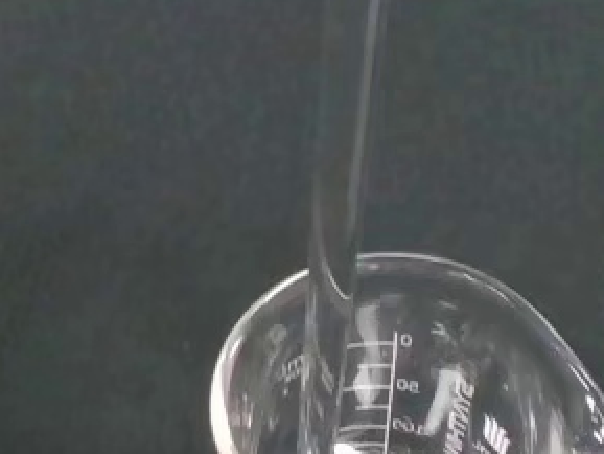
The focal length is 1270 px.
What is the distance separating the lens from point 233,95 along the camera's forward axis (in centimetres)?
41.5

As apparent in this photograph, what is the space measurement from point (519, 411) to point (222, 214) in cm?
14.6

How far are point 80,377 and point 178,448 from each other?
36 millimetres

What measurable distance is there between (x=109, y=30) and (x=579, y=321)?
184 millimetres

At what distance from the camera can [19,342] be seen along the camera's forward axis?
1.158 feet

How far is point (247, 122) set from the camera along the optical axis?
0.41m

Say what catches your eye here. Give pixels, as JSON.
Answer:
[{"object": "glass rod", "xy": [347, 137]}]

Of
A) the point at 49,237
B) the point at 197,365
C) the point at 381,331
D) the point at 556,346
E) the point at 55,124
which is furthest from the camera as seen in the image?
the point at 55,124

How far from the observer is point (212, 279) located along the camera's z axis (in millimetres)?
368

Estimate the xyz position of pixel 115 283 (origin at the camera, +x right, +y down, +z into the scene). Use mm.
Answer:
(-54, 16, 366)

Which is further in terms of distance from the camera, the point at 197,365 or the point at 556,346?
the point at 197,365

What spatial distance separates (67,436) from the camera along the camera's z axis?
33.4 centimetres

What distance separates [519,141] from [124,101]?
125 millimetres

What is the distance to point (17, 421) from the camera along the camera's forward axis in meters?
0.34

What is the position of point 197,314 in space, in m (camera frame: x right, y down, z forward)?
(-0.029, 0.025, 0.360)

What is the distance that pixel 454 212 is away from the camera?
0.38 m

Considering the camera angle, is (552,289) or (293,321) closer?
(293,321)

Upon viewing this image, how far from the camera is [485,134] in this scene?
0.40 m
